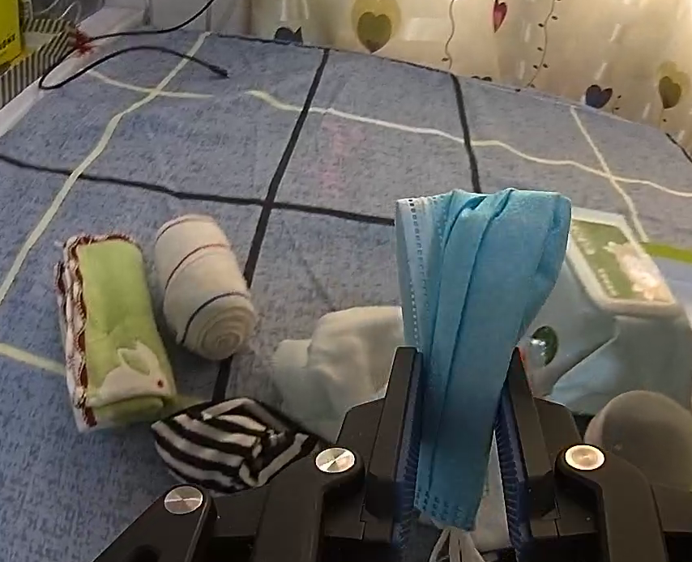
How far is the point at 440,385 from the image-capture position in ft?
0.356

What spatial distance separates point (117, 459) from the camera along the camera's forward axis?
21.8 centimetres

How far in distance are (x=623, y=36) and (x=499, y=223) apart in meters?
0.657

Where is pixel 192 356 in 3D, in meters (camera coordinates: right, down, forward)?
(-0.086, 0.042, 0.265)

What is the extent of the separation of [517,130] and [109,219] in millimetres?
417

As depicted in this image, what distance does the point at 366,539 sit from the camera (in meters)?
0.070

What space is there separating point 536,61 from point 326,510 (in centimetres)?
73.3

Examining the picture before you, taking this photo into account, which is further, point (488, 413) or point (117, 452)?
point (117, 452)

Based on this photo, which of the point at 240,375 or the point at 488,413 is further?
the point at 240,375

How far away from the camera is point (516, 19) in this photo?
600 mm

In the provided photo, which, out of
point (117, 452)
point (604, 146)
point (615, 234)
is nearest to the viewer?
point (117, 452)

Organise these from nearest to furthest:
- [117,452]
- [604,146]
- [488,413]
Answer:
[488,413] → [117,452] → [604,146]

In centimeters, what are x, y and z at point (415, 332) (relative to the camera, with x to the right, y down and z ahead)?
(1.6, 1.2, 11.8)

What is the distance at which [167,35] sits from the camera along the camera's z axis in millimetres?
545

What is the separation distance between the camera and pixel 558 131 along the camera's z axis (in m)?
0.523

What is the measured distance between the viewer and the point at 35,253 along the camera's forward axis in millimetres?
292

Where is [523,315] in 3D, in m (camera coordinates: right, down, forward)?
(0.037, 0.008, 0.101)

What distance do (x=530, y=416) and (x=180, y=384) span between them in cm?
20.8

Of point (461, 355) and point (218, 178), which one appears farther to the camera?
point (218, 178)

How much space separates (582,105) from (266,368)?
543 millimetres

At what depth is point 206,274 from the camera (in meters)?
0.249

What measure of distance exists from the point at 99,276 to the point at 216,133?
20.2 cm

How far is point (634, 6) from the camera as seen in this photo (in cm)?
52.2
